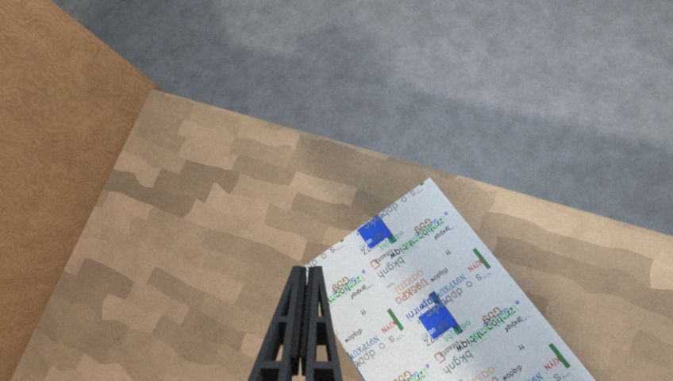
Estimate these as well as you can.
In the photo, the sheet of paper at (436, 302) is found to the right of the gripper.
The gap from the gripper tips to point (198, 371) is around 37cm.
With respect to the fingers, point (125, 310) is located on the left.
The left/right gap between the gripper fingers and point (301, 193) measures 4cm left.
In the gripper's forward direction, the gap from the tips to the sheet of paper measures 16cm.
